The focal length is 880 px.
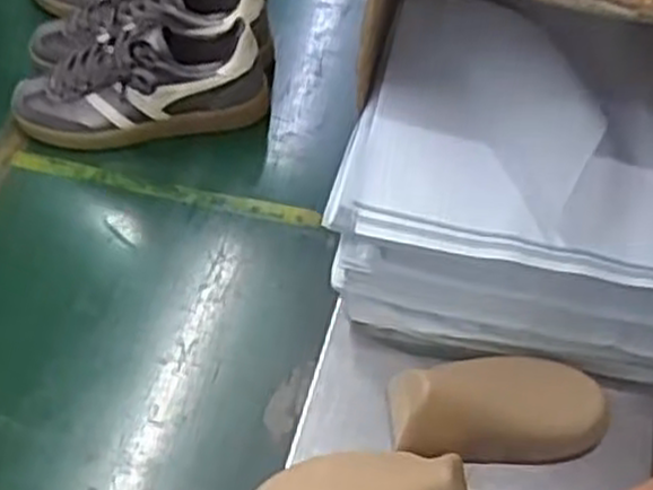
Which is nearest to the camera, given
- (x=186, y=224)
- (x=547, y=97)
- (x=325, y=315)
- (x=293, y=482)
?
(x=293, y=482)

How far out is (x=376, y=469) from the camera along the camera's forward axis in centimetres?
60.4

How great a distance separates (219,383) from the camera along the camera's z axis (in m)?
0.724

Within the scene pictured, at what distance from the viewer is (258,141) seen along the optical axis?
0.941 m

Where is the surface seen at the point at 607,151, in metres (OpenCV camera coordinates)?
(0.212, -0.069, 0.679)

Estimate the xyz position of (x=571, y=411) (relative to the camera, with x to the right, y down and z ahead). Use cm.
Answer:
(17.8, 12.2, 63.5)

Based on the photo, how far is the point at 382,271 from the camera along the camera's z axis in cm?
66.4

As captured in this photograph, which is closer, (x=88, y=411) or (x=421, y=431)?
(x=421, y=431)

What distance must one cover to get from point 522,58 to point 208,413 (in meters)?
0.377

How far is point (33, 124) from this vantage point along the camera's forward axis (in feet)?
3.044

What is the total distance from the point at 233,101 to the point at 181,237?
6.54 inches

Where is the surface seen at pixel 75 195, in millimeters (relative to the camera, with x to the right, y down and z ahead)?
(-255, -48, 887)

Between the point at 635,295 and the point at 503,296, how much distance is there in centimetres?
9.3

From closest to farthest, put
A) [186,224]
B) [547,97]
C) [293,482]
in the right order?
[293,482] → [547,97] → [186,224]

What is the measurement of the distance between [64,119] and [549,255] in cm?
52.7

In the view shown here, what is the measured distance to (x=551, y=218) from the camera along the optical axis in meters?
0.635

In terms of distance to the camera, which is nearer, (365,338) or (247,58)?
(365,338)

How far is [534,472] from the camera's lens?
2.134 ft

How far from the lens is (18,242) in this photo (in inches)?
32.40

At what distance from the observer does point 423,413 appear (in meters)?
0.612

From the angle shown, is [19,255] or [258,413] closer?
[258,413]

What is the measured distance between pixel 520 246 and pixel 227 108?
0.399 meters

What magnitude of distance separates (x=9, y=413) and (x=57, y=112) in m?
0.341
